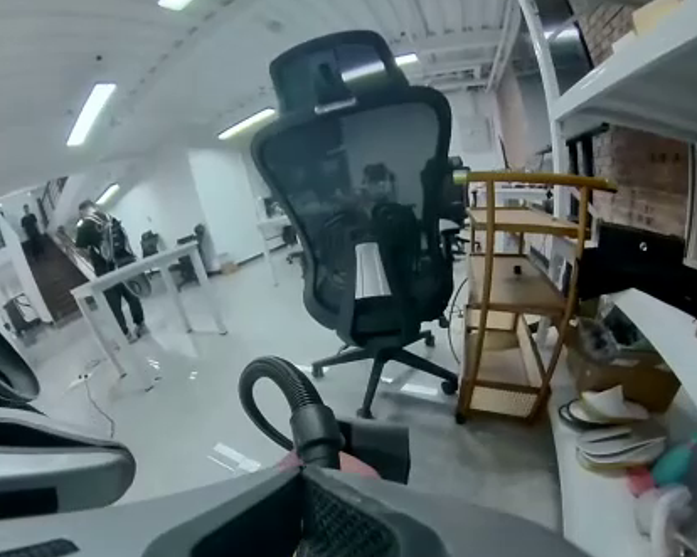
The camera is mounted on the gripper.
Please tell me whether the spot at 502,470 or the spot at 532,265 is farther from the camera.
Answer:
the spot at 532,265
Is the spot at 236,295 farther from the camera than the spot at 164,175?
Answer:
no
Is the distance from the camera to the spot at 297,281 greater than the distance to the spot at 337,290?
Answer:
yes
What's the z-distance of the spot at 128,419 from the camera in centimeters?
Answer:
91.2 cm
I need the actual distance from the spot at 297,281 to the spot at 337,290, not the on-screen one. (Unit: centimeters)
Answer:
213.5 cm
